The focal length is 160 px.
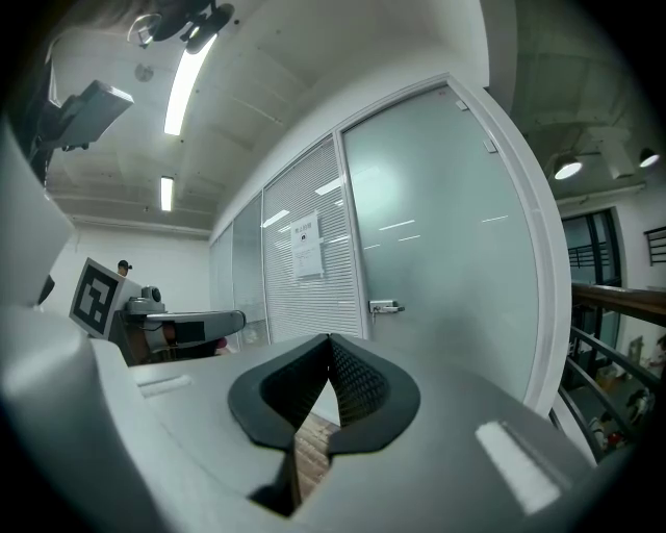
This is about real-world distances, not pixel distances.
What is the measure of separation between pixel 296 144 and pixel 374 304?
130.3 centimetres

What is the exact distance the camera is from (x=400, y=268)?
0.64 meters

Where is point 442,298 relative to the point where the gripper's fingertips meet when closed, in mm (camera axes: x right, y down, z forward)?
(426, 94, 422)

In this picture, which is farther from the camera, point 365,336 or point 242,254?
point 242,254

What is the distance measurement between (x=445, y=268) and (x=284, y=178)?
1252mm

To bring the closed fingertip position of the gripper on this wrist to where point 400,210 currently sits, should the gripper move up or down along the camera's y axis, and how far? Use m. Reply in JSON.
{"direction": "up", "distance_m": 0.271}

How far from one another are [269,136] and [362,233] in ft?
5.50

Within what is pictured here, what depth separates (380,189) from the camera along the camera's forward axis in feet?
2.29

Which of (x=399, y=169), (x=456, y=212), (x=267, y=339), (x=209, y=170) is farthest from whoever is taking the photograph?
(x=209, y=170)

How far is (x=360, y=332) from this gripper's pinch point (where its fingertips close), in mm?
682

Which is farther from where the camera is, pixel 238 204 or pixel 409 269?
pixel 238 204

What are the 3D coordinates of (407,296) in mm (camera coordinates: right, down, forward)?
(307, 150, 616)

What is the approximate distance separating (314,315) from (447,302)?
0.70 meters

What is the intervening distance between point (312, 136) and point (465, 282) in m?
1.27

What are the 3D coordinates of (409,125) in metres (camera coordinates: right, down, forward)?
(0.370, -0.667, 0.587)

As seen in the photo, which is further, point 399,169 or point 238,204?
point 238,204

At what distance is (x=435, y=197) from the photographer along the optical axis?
1.795 ft

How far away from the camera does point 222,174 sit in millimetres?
2102

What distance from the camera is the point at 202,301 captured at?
9.153 ft

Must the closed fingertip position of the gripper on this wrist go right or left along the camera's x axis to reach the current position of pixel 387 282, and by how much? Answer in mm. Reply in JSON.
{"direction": "right", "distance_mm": 244}

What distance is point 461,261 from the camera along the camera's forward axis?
490 mm

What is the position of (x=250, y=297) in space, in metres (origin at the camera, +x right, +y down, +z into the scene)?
(-0.855, 0.374, 1.460)

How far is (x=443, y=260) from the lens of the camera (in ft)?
1.75

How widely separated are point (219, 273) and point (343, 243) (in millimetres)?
2545

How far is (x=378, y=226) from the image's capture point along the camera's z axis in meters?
0.70

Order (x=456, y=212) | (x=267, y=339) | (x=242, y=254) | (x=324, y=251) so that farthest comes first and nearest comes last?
(x=242, y=254), (x=267, y=339), (x=324, y=251), (x=456, y=212)

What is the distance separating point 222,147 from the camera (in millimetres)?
1626
